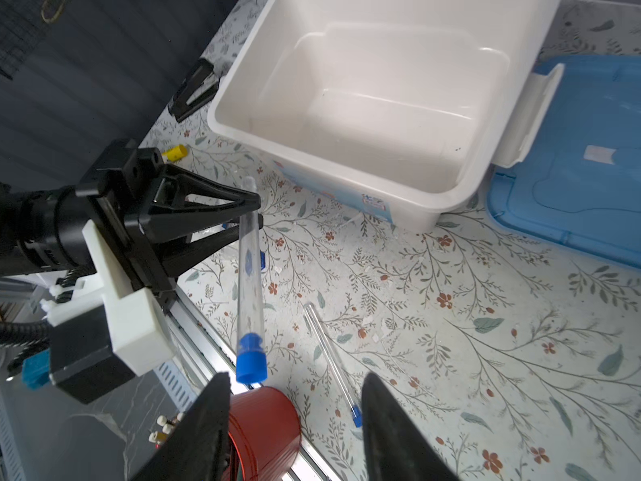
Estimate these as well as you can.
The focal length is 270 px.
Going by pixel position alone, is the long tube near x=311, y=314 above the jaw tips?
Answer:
Yes.
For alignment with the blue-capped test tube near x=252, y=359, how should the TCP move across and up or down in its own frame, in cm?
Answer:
It's 2.0 cm left and 2.1 cm down.
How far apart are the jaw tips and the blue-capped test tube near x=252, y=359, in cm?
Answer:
Close to 4.1 cm.
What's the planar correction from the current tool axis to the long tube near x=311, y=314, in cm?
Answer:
Shift 2.6 cm right and 19.8 cm down.
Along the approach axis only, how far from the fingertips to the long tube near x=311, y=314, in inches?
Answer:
9.9 in.
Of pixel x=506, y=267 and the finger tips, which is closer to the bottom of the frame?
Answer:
The finger tips are nearer the bottom of the frame than pixel x=506, y=267.
